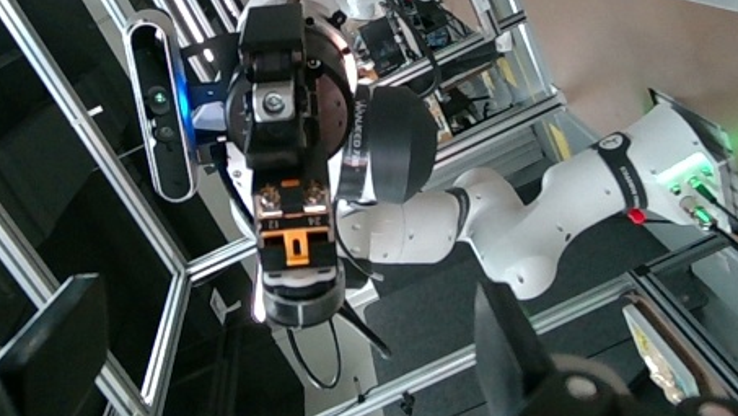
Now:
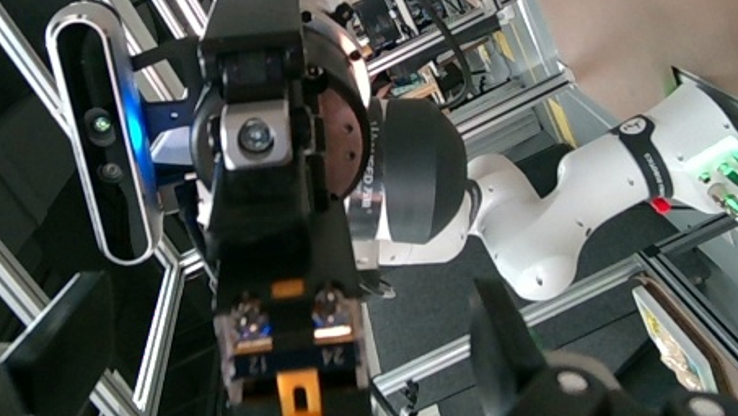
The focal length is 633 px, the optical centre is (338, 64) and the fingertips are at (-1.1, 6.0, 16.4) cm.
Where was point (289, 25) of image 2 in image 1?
[297, 32]
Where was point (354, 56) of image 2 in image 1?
[345, 51]
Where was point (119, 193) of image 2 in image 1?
[170, 150]
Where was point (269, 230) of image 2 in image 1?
[281, 156]
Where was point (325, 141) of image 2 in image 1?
[318, 109]
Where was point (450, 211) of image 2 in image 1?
[422, 177]
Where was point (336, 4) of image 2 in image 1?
[333, 11]
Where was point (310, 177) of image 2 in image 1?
[307, 129]
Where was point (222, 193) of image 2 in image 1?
[253, 137]
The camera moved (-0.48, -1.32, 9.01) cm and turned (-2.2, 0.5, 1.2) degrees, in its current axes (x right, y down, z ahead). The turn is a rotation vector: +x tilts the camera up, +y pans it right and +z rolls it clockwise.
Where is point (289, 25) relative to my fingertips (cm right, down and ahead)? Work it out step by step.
Same point in image 1: (297, 32)
Lens distortion: small, but the shift is too small to rely on once the turn is undone
Depth by eye ≈ 20.0 cm
Right of the camera = (x - centre x) × depth / focal length = (289 - 338) × 20.0 / 633 = -1.5 cm
Down from the camera = (y - centre y) × depth / focal length = (25 - 64) × 20.0 / 633 = -1.2 cm
Offset = (right, down, depth) - fingertips = (-1.5, -1.2, 20.0) - (-1.1, 6.0, 16.4) = (-0.4, -7.2, 3.6) cm
Between the fingers? no
